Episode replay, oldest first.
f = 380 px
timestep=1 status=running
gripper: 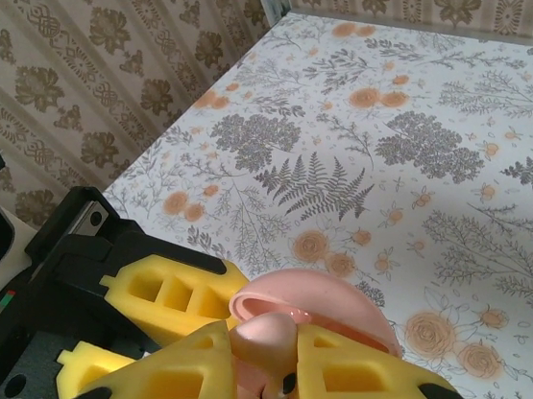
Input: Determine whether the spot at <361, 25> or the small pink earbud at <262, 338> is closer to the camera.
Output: the small pink earbud at <262, 338>
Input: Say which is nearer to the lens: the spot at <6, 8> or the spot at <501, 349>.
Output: the spot at <501, 349>
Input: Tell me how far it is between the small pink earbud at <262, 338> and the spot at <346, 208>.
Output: around 0.370 m
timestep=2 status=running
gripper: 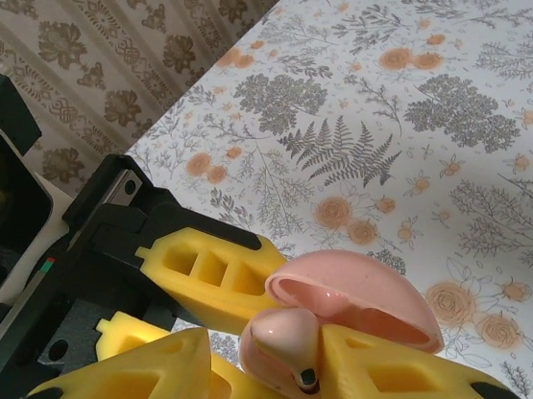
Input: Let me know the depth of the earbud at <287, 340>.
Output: around 0.082 m
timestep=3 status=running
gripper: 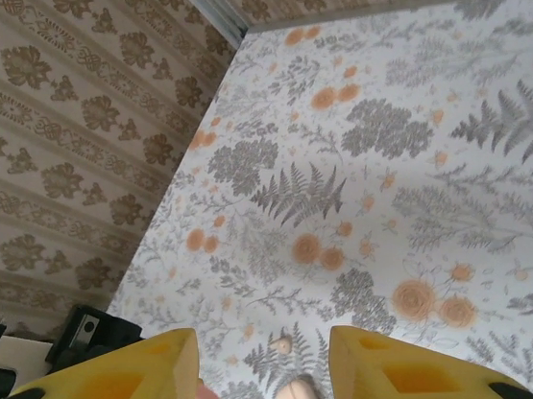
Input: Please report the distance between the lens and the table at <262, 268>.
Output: around 0.517 m
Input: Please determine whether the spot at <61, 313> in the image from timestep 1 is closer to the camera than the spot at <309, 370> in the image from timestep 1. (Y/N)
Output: N
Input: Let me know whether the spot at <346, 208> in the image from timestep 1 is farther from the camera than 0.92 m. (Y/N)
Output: N
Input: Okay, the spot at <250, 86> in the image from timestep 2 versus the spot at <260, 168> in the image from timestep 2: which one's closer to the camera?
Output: the spot at <260, 168> in the image from timestep 2
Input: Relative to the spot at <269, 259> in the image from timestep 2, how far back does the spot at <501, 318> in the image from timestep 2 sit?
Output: around 0.199 m
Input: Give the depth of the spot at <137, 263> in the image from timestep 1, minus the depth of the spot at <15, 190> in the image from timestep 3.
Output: -0.491 m
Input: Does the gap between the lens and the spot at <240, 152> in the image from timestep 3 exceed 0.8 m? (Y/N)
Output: N
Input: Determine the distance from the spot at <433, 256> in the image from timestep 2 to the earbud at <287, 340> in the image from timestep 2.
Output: around 0.323 m
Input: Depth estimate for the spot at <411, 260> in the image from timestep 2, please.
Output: around 0.368 m
